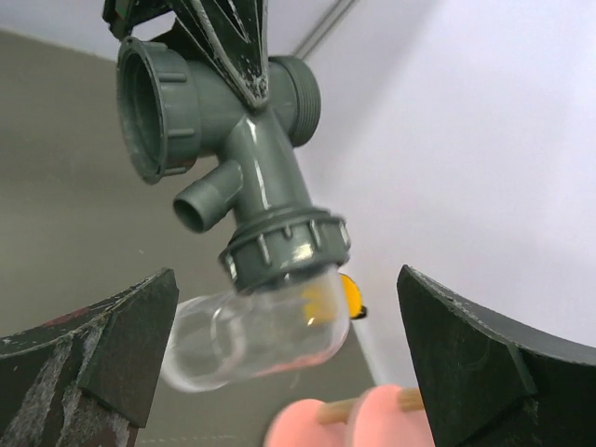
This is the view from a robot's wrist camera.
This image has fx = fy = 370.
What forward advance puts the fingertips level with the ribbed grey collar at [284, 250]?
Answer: 1.8 centimeters
